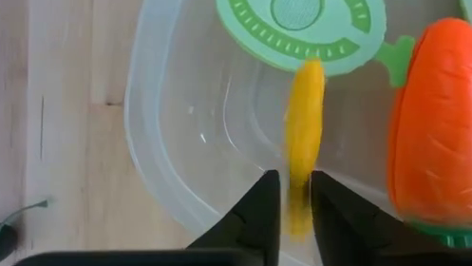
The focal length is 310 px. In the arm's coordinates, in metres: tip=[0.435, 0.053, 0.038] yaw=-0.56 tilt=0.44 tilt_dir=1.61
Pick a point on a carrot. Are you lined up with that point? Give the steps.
Carrot: at (448, 144)
Going straight down, the gripper lands at: (303, 183)
Offset right in the picture ≈ 0.047 m
Offset up in the picture ≈ 0.014 m
Picture right, in the arm's axes = (cos(yaw), sin(yaw)) = (cos(-0.56), sin(-0.56)) = (0.847, -0.531)
Picture up, in the arm's axes = (-sin(yaw), cos(yaw)) = (0.531, 0.847)
Move = offset right × picture right + offset up × picture up = 0.047 × (0.847, -0.531) + 0.014 × (0.531, 0.847) = (0.047, -0.013) m
Target = tip + move = (0.435, 0.053) + (0.047, -0.013) = (0.482, 0.040) m
Length of the move = √(0.047² + (-0.013)²) = 0.049 m
Lined up (within 0.02 m)? 0.049 ≥ 0.02, so no
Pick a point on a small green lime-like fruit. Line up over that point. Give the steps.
Small green lime-like fruit: at (300, 8)
Going straight down, the gripper lands at: (303, 183)
Offset right in the picture ≈ -0.002 m
Offset up in the picture ≈ 0.065 m
Picture right, in the arm's axes = (cos(yaw), sin(yaw)) = (cos(-0.56), sin(-0.56)) = (0.847, -0.531)
Picture up, in the arm's axes = (-sin(yaw), cos(yaw)) = (0.531, 0.847)
Move = offset right × picture right + offset up × picture up = -0.002 × (0.847, -0.531) + 0.065 × (0.531, 0.847) = (0.033, 0.056) m
Target = tip + move = (0.435, 0.053) + (0.033, 0.056) = (0.468, 0.109) m
Length of the move = √(0.033² + 0.056²) = 0.065 m
Lined up before the move (within 0.02 m)? 0.065 ≥ 0.02, so no
